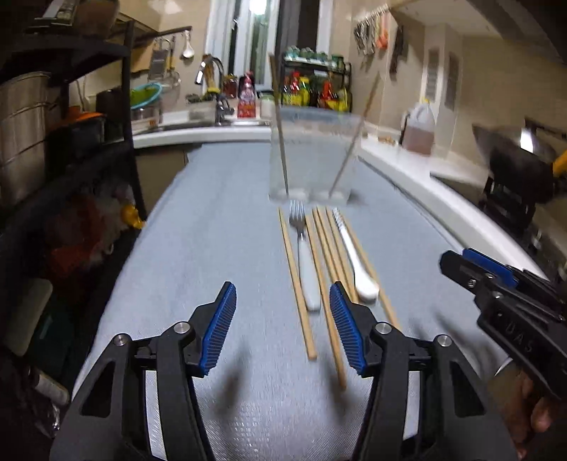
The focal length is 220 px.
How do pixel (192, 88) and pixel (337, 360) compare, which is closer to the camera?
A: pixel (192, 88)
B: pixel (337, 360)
B
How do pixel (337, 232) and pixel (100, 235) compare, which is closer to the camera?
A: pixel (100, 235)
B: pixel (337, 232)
B
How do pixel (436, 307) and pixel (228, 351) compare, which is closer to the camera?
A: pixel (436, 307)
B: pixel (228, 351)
B
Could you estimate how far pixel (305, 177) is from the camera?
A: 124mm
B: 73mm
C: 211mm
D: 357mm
D
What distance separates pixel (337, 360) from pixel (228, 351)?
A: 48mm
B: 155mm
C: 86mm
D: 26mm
C
